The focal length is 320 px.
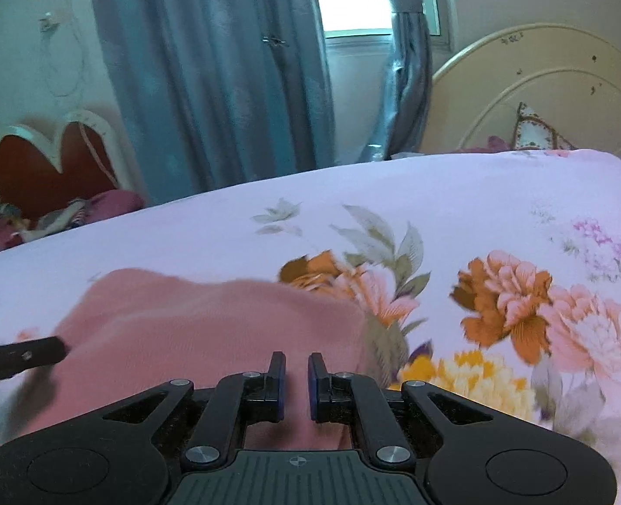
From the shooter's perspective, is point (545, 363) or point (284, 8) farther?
point (284, 8)

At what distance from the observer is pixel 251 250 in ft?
1.05

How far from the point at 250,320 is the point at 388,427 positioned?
140mm

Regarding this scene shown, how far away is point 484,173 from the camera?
39.1 centimetres

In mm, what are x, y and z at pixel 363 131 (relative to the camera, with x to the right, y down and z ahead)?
(208, -477, 1205)

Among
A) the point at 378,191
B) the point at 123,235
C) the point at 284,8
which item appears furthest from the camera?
the point at 284,8

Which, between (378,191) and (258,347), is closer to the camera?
(258,347)

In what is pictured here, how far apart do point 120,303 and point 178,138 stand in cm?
112.5

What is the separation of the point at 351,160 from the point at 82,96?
125.8 centimetres

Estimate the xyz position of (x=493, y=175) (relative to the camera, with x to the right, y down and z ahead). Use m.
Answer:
(0.248, -0.108, 0.383)

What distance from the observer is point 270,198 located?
1.306ft

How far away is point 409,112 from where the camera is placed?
1.05 meters

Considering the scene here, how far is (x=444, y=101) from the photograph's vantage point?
107.2cm

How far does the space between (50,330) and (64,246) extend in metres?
0.23

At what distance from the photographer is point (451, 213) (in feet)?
1.06

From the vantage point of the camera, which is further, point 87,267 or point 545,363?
point 87,267

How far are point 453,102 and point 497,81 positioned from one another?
228 millimetres

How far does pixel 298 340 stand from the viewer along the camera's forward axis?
7.08 inches

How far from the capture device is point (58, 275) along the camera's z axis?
0.36 meters

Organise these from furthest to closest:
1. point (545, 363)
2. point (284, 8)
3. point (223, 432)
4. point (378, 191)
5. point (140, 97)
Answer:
point (140, 97)
point (284, 8)
point (378, 191)
point (545, 363)
point (223, 432)

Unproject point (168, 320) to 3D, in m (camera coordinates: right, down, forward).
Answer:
(-0.092, 0.043, 0.193)

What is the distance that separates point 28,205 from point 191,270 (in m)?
1.80

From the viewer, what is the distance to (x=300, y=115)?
1.10 m
